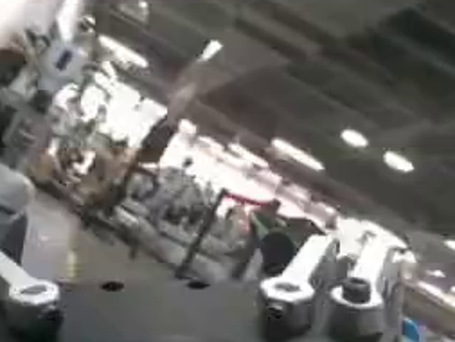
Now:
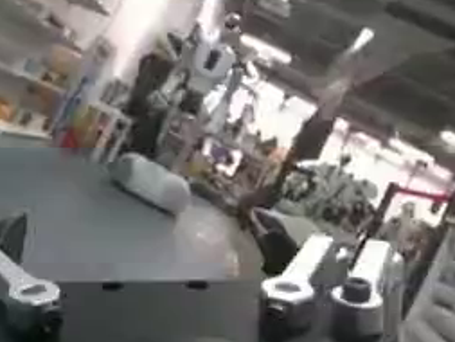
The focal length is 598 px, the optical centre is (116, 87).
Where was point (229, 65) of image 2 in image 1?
[80, 67]
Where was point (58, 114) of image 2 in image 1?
out of view
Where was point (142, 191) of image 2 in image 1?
out of view
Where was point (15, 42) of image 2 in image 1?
out of view
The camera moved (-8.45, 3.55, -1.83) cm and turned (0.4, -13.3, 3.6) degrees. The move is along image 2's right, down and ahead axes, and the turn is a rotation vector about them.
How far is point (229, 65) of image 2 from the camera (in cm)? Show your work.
Match in image 1: (80, 67)
Lens distortion: small
Without the rotation = (80, 67) rotated by (-0.4, 13.3, -3.6) degrees = (219, 69)
Shift in x = 219 - 229 = -10 px
Pixels from centre = 219 - 116 = 103 px
Depth = (focal length × move right - pixels from centre × move ahead) / shift = (598 × (-8.45) - 103 × (-1.83)) / (-10) = (-5053.1 - (-188.49)) / (-10) = -4864.61 / (-10) = 486.5 cm
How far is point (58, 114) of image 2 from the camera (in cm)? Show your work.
Match in image 1: out of view, so can't triangulate
Estimated depth ≈ 473.4 cm
